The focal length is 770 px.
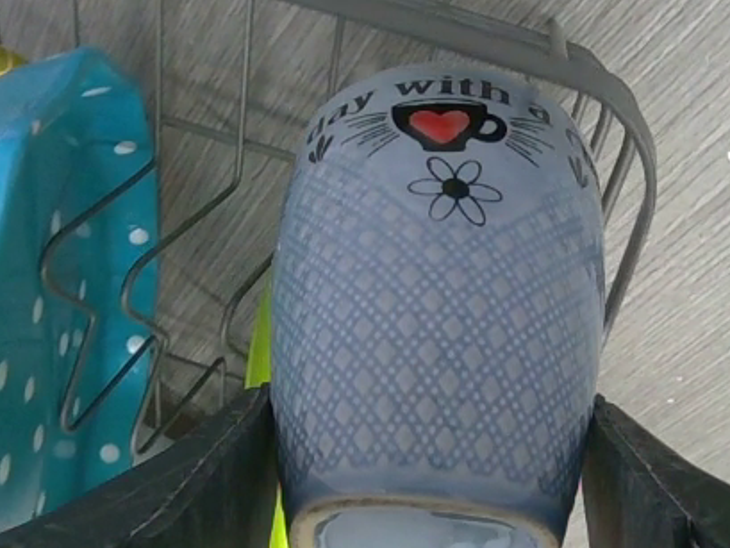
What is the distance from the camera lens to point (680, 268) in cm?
26.5

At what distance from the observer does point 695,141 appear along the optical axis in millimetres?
244

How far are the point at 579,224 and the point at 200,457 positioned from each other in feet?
0.229

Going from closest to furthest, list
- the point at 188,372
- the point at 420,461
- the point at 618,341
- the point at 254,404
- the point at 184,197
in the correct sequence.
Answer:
the point at 420,461 → the point at 254,404 → the point at 618,341 → the point at 184,197 → the point at 188,372

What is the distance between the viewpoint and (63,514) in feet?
0.298

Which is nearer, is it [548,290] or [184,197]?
[548,290]

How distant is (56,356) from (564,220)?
0.636ft

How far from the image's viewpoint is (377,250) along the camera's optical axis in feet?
0.394

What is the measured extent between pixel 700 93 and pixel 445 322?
16.7 cm

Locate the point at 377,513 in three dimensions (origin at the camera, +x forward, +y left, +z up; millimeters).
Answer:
(115, -2, -36)

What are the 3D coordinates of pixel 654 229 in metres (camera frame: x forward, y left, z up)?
(0.262, -0.101, 0.016)

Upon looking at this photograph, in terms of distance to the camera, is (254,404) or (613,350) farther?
(613,350)

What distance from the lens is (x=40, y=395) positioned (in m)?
0.249

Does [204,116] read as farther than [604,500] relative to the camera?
Yes

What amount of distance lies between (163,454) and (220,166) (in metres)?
0.212

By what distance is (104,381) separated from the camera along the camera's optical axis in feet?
1.004

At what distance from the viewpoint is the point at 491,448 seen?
0.359ft

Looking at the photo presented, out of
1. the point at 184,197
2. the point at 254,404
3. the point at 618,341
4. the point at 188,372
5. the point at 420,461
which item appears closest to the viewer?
the point at 420,461

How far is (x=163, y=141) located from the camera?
31.1cm

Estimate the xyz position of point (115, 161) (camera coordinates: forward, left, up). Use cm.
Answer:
(28.5, 8.7, 3.9)

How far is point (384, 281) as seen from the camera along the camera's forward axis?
11.7 centimetres

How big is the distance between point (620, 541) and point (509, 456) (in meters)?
0.019
